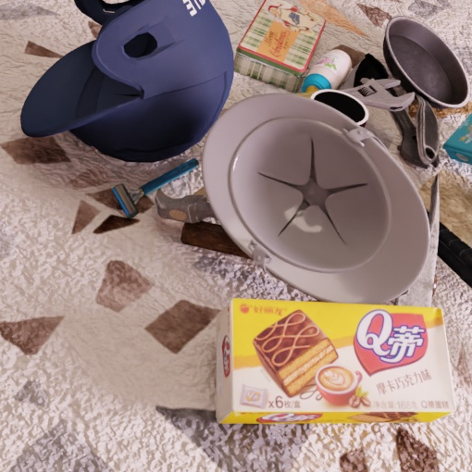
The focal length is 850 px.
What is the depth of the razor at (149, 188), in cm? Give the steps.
Edge pixels: (116, 198), (199, 163)
Real size across the view: about 11.1 cm
Size in the image = sqrt((199 - 116)^2 + (198 - 163)^2) = 90 px
Depth = focal length * real size / size in the image = 850 * 11.1 / 90 = 104.8 cm
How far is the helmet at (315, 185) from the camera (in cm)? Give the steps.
Edge pixels: (206, 198), (420, 198)
Real size across the view: about 23.9 cm
Size in the image = 420 - 206 = 214 px
Depth = focal length * real size / size in the image = 850 * 23.9 / 214 = 94.9 cm
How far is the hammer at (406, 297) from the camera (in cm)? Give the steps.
Edge pixels: (252, 259), (439, 176)
Real size across the view: about 24.2 cm
Size in the image = sqrt((439 - 252)^2 + (259 - 176)^2) = 205 px
Depth = focal length * real size / size in the image = 850 * 24.2 / 205 = 100.3 cm
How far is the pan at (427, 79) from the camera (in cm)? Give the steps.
Edge pixels: (388, 21), (437, 160)
Real size across the view: about 23.4 cm
Size in the image = sqrt((437 - 388)^2 + (160 - 21)^2) = 147 px
Depth = focal length * real size / size in the image = 850 * 23.4 / 147 = 135.3 cm
